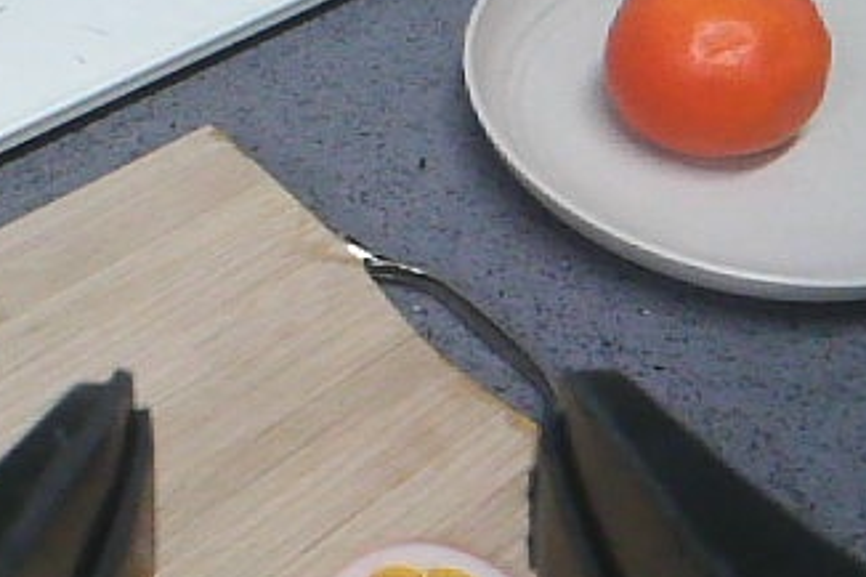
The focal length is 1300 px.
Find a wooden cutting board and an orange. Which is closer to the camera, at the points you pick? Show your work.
Wooden cutting board: at (322, 437), depth ≈ 34.8 cm
Orange: at (718, 59), depth ≈ 41.0 cm
Compare the depths: 34.8 < 41.0
Closer to the camera: wooden cutting board
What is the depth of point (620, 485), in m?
0.10
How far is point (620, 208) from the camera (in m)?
0.43
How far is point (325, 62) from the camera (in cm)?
49.0
